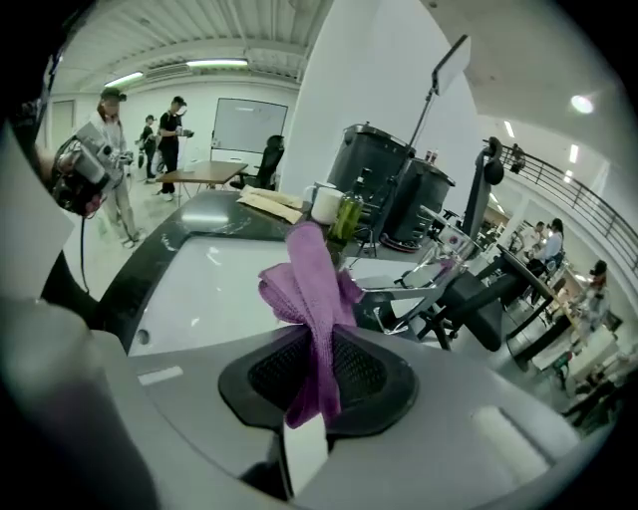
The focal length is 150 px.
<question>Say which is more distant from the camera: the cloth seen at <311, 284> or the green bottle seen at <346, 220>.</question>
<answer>the green bottle</answer>
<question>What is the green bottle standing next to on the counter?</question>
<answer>It is standing next to a white mug-like container.</answer>
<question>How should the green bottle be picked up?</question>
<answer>Grip it gently but firmly around its body and keep it upright, since it may be breakable or hold liquid.</answer>
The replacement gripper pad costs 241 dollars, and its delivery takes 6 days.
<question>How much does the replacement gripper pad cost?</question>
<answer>The replacement gripper pad costs 241 dollars.</answer>
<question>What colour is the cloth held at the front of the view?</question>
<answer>The cloth is purple.</answer>
